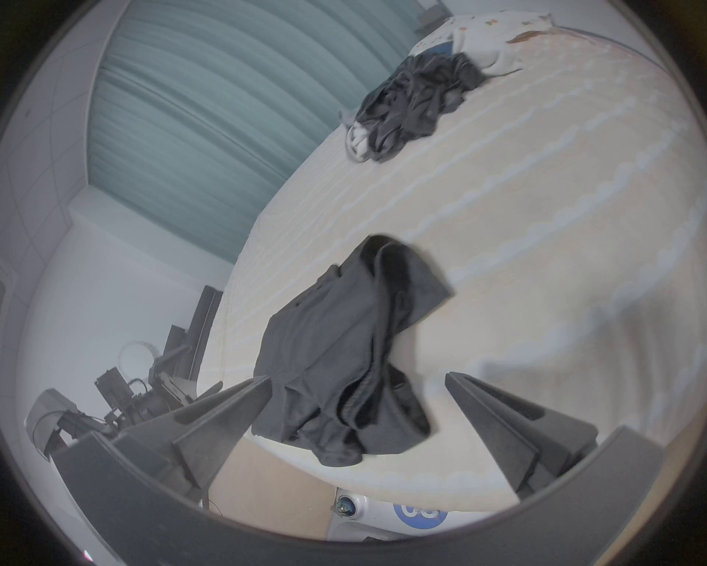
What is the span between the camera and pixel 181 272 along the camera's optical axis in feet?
6.257

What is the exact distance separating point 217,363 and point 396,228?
2.537 ft

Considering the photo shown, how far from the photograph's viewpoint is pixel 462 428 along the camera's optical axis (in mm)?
98

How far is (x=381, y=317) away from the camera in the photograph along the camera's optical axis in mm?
153

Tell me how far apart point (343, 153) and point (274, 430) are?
0.707 meters

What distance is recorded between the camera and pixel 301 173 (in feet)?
3.271

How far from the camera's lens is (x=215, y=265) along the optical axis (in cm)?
229.1

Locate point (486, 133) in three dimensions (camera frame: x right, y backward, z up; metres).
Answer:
(0.175, -0.176, 0.196)

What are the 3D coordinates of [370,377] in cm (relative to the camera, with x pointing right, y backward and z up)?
(1.4, -14.2, -7.5)

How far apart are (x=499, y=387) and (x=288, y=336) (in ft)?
0.843

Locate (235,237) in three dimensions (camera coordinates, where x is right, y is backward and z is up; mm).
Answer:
(-1435, -2082, 561)

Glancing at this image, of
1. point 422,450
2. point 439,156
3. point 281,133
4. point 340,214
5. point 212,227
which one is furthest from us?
point 212,227

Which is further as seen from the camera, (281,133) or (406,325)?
(281,133)

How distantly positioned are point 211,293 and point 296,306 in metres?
2.571

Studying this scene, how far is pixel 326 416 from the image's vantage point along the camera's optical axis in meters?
0.163

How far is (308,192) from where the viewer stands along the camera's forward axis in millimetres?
612

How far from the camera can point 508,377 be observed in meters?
0.094

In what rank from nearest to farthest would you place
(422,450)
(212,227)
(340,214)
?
1. (422,450)
2. (340,214)
3. (212,227)

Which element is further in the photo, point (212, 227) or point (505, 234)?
point (212, 227)

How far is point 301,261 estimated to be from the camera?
1.260ft

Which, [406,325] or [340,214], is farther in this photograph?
[340,214]

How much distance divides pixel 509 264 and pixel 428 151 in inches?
8.88

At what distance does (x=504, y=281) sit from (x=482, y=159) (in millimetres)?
154
